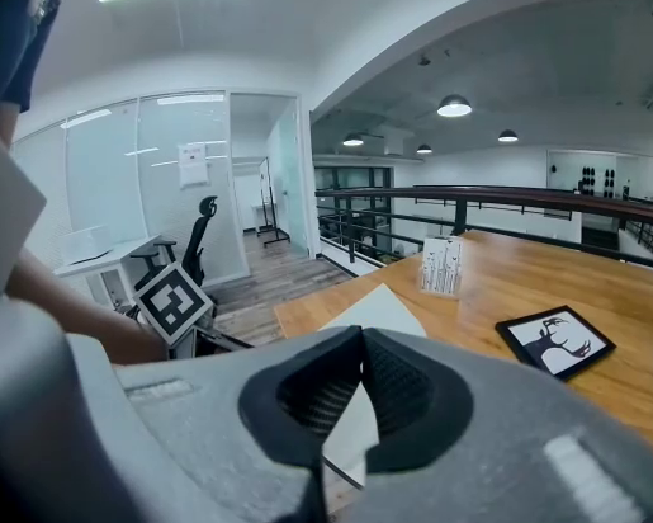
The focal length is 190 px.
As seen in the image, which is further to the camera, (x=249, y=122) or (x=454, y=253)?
(x=249, y=122)

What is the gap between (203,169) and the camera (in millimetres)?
1981

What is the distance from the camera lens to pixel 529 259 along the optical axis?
1.460ft

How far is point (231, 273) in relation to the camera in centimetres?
255.2

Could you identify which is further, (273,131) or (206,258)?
(273,131)

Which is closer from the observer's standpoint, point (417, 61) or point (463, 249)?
point (463, 249)

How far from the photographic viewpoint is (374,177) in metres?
5.623

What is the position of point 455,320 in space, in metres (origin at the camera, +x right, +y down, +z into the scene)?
(0.249, 0.126, 0.324)

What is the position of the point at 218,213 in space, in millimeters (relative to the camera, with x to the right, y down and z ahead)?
(-1356, -551, 2238)

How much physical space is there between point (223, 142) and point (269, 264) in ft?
5.894

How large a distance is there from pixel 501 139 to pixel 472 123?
91.0 cm

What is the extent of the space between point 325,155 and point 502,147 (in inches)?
196.90

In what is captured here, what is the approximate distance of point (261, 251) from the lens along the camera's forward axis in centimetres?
354.4

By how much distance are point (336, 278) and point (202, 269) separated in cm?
143.6

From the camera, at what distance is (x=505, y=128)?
2792 mm

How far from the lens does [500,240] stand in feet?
2.091

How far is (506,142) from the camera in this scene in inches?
122.95

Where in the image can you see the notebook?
(375,310)
